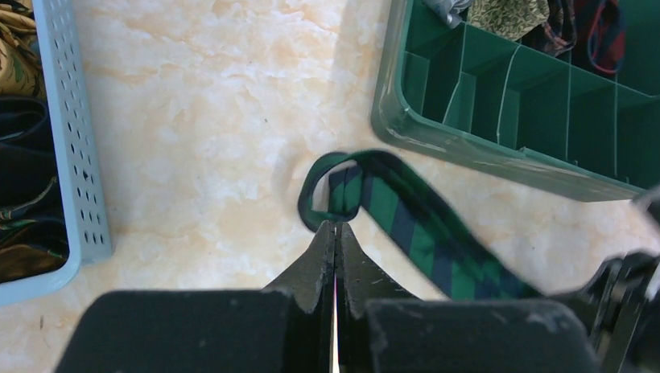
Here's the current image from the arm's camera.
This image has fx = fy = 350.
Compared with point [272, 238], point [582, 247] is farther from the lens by 8.2 cm.
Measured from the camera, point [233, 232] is 29.5 cm away.
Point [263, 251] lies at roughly 29.8 cm from the camera.
